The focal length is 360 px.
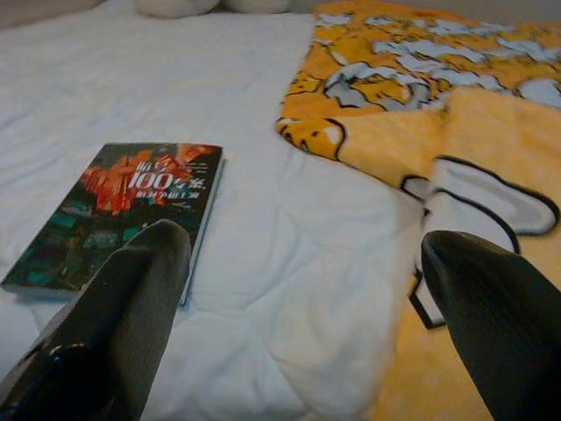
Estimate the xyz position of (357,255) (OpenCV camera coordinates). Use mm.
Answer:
(65, 40, 298)

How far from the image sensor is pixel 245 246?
0.31 metres

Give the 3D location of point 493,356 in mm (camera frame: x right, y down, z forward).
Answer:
(43, 30, 72)

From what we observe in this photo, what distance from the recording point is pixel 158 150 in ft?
1.32

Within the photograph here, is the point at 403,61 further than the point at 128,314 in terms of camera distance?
Yes

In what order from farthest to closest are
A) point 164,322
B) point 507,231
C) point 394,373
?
point 507,231, point 394,373, point 164,322

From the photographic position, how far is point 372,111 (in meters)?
0.50

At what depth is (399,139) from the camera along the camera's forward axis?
39.3 cm

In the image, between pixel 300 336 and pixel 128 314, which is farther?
pixel 300 336

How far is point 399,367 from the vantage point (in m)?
0.24

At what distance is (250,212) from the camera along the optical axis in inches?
13.56

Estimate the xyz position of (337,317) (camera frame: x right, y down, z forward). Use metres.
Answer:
(0.043, 0.081, 0.264)

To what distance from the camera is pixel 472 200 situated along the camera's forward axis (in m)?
0.30

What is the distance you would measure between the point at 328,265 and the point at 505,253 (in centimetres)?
22.1

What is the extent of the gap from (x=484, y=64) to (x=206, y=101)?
1.872 feet

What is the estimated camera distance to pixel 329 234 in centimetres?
31.8

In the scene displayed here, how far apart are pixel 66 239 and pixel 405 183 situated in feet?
1.05

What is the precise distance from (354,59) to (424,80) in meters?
0.15

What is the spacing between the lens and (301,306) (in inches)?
10.74

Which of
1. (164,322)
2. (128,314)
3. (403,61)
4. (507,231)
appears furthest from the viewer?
(403,61)

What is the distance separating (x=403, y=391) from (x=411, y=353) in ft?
0.08

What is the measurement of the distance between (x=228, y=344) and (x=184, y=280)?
0.18 m

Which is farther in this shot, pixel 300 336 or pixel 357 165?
pixel 357 165
